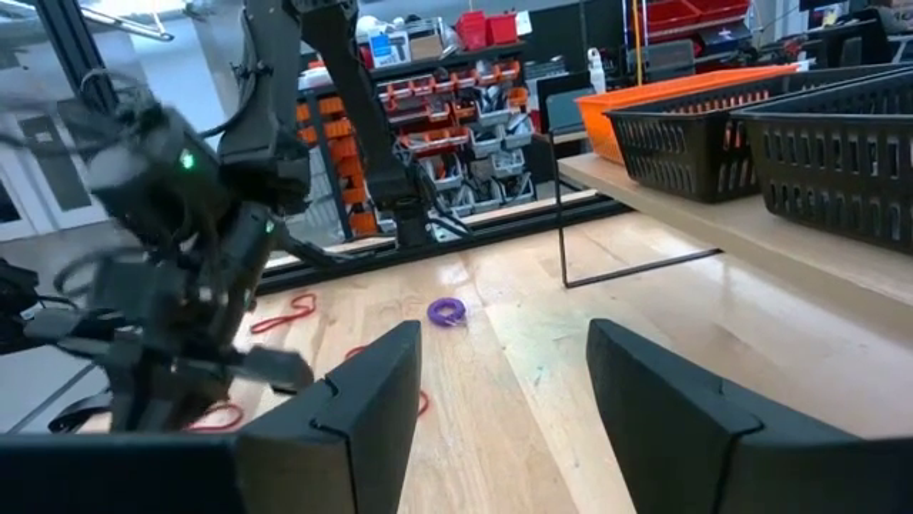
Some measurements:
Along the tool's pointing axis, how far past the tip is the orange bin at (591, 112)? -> 35.1 cm from the fingertips.
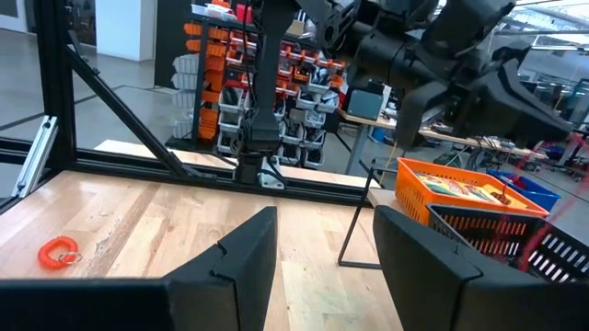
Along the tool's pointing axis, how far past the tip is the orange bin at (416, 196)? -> 22.8 cm from the fingertips.
